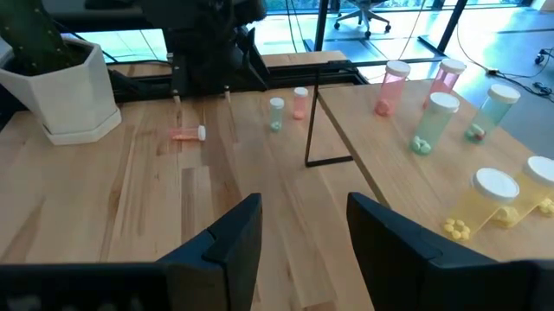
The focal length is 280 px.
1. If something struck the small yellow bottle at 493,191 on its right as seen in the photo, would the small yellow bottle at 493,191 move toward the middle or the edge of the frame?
the middle
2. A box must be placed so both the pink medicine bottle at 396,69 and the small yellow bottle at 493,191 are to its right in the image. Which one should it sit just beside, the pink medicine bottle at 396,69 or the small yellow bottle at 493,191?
the pink medicine bottle
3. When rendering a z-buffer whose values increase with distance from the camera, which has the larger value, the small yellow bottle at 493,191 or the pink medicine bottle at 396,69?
the pink medicine bottle
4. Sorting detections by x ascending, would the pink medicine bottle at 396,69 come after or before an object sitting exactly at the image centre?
after
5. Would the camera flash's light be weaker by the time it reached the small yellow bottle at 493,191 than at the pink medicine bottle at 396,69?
no
